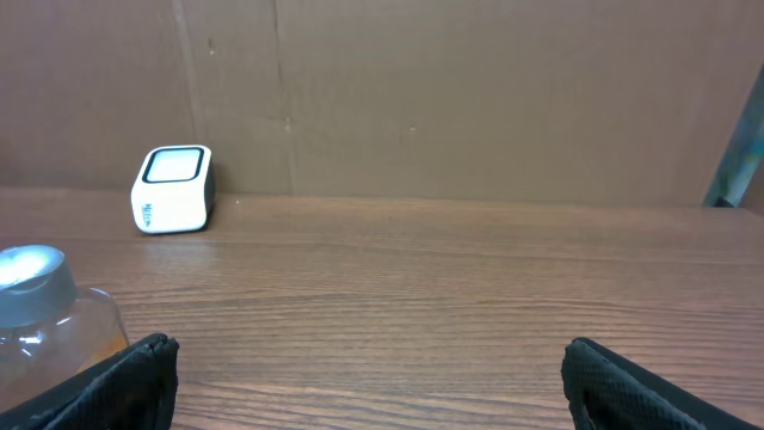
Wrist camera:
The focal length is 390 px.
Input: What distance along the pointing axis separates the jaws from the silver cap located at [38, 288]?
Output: 64 millimeters.
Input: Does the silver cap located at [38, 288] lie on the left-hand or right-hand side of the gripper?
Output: Left.
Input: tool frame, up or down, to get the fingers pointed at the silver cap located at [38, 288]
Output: Down.
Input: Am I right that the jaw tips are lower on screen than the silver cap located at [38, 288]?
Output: Yes.
